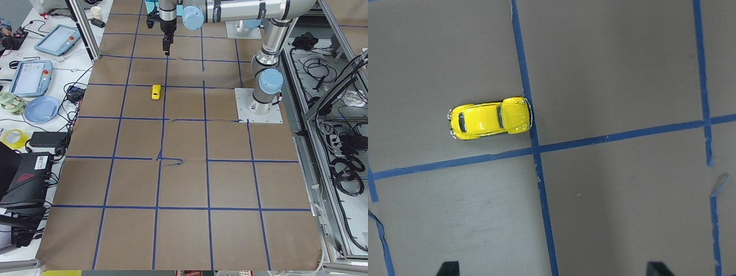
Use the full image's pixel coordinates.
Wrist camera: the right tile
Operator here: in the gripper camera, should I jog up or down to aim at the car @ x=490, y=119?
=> The gripper should go up.
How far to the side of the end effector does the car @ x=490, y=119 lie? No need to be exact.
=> My estimate is 6 centimeters to the left.
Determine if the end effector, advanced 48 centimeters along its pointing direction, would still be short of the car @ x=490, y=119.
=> no
